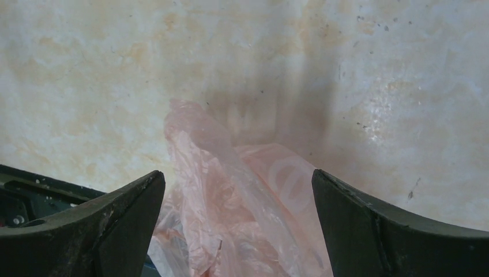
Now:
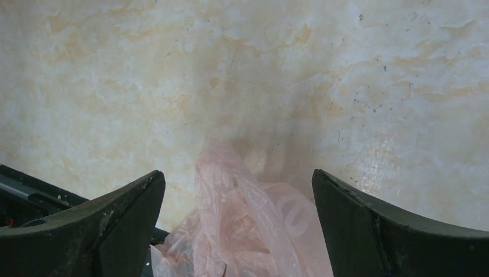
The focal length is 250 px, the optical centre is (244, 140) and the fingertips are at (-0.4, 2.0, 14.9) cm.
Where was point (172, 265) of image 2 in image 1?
[163, 242]
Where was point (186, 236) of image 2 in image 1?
[173, 211]
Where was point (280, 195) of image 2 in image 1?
[272, 160]
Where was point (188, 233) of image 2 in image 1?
[174, 207]
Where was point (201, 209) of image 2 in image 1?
[182, 182]
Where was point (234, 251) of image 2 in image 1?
[228, 224]
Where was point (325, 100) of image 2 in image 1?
[317, 24]
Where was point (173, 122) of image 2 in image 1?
[132, 81]
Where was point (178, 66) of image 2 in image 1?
[121, 5]
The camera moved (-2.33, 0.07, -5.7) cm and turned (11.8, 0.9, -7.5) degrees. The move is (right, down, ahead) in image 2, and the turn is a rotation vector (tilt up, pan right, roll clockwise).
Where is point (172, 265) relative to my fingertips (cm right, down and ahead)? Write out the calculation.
In image 1: (163, 242)
Lens distortion: small
Corrected for the turn = (163, 242) rotated by (-11.8, -0.9, 7.5) degrees = (132, 295)
Disparity in x = 132 - 172 = -40 px
Pixels from centre = 132 - 244 = -112 px
Depth = (focal length * move right - pixels from centre * move ahead) / disparity = (250 * (-2.33) - (-112) * (-5.7)) / (-40) = (-582.5 - 638.4) / (-40) = -1220.9 / (-40) = 30.5 cm
Right of the camera ≈ -8.9 cm
Down from the camera ≈ 15.5 cm
From the fingertips = (right, down, depth) - fingertips = (-8.9, 15.5, 30.5) - (-0.4, 2.0, 14.9) = (-8.5, 13.5, 15.6) cm
Between the fingers? no
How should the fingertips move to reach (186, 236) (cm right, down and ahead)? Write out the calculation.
In image 1: (173, 211)
Lens distortion: small
Corrected for the turn = (173, 211) rotated by (-11.8, -0.9, 7.5) degrees = (150, 260)
Disparity in x = 150 - 186 = -36 px
Pixels from centre = 150 - 244 = -94 px
Depth = (focal length * move right - pixels from centre * move ahead) / disparity = (250 * (-2.33) - (-94) * (-5.7)) / (-36) = (-582.5 - 535.8) / (-36) = -1118.3 / (-36) = 31.1 cm
Right of the camera ≈ -7.3 cm
Down from the camera ≈ 12.1 cm
From the fingertips = (right, down, depth) - fingertips = (-7.3, 12.1, 31.1) - (-0.4, 2.0, 14.9) = (-6.9, 10.1, 16.2) cm
Between the fingers? no
